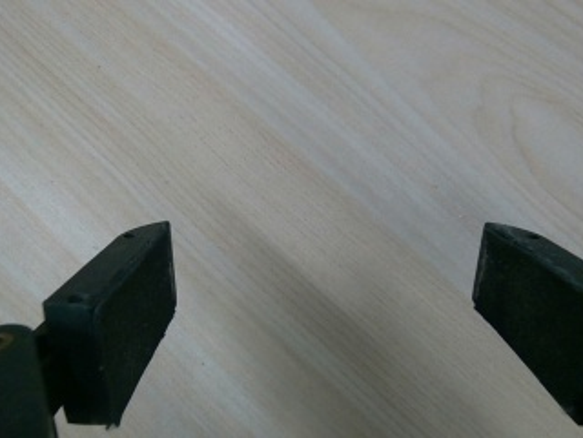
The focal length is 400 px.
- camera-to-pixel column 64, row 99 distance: 15 centimeters
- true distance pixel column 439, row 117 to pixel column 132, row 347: 13 centimeters
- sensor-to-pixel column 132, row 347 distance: 8 centimeters
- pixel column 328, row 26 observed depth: 15 centimeters
